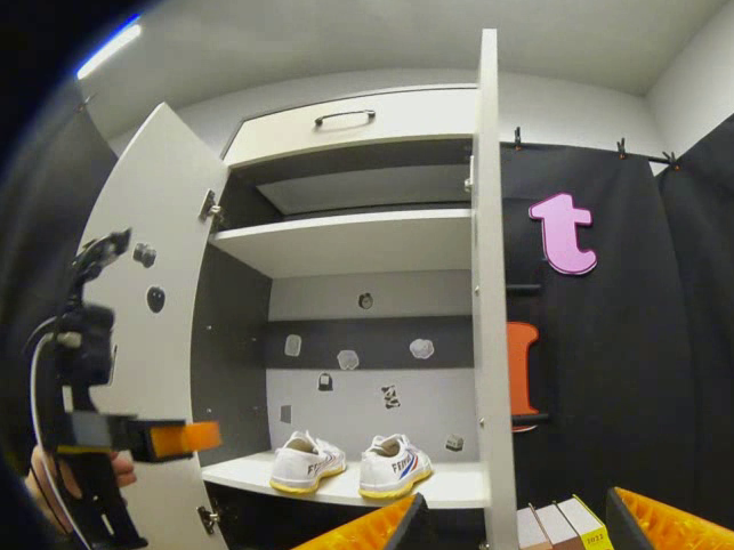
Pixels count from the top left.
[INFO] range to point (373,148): 641 millimetres.
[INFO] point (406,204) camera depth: 850 millimetres.
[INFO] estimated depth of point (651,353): 711 millimetres.
